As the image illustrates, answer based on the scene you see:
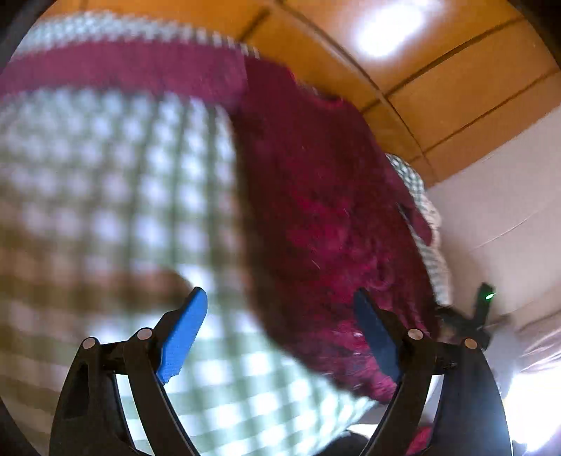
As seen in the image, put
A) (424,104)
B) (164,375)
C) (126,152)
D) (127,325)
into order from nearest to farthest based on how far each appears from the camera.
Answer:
(164,375) < (127,325) < (126,152) < (424,104)

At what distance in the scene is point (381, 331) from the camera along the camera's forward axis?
7.6 cm

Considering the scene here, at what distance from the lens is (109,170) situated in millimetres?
109

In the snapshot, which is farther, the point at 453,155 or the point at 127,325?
the point at 453,155

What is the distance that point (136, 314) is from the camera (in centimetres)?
9.4

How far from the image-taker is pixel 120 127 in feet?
0.400

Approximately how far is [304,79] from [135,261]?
563 millimetres

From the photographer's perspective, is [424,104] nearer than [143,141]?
No

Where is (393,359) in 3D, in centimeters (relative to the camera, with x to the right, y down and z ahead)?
(4.3, 4.6, 6.1)

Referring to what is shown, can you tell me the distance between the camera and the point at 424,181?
1.007 metres

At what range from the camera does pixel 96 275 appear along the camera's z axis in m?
0.085

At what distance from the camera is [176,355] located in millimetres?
69

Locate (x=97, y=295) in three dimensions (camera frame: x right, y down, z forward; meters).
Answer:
(-0.096, 0.033, 0.082)

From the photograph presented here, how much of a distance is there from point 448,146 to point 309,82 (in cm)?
76.8

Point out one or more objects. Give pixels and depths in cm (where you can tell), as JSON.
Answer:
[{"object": "sweater", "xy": [316, 196]}, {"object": "bed", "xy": [105, 182], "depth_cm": 10.5}]

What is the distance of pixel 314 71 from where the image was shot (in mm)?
436

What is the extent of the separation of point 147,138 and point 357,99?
2.016 ft
